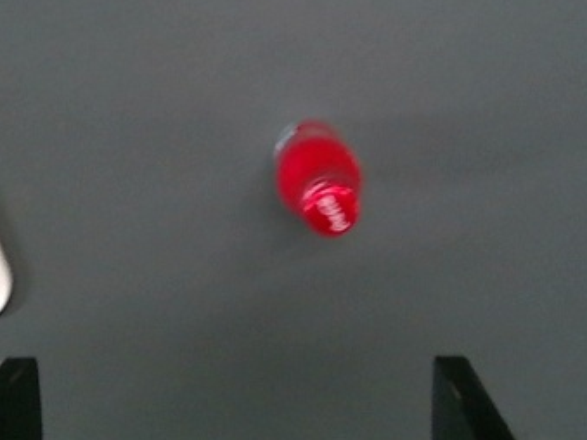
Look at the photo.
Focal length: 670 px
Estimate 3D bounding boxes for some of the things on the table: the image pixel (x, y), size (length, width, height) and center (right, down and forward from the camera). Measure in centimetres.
red bottle: [319, 179], [4.3, 4.2, 18.8], [1.1, -3.7, 42.1] cm

